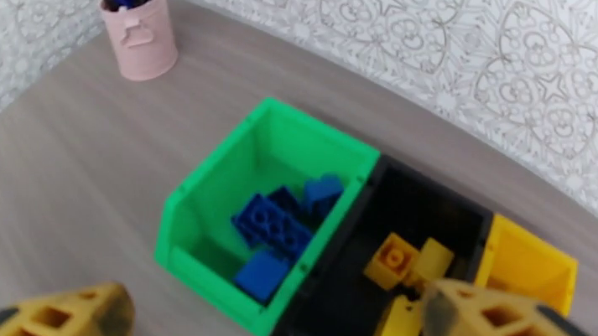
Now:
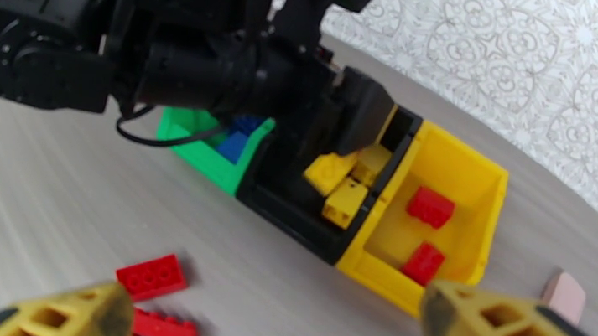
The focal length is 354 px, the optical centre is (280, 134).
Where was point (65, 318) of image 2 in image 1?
on the gripper
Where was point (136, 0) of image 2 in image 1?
moved
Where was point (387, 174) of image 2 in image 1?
hidden
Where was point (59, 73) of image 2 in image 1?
moved
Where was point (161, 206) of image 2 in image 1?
out of view
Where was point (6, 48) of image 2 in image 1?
moved
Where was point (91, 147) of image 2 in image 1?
[78, 260]
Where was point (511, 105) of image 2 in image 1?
[566, 151]
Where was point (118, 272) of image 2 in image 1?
out of view
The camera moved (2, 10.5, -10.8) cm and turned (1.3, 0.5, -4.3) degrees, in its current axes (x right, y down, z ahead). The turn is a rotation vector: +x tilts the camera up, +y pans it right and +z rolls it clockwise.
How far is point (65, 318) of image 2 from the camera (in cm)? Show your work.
In image 1: it moves with the camera, so can't triangulate
Depth by eye ~ 6.8 cm
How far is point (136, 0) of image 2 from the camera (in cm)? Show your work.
In image 1: it moved, so can't triangulate
Depth by eye ~ 13.7 cm
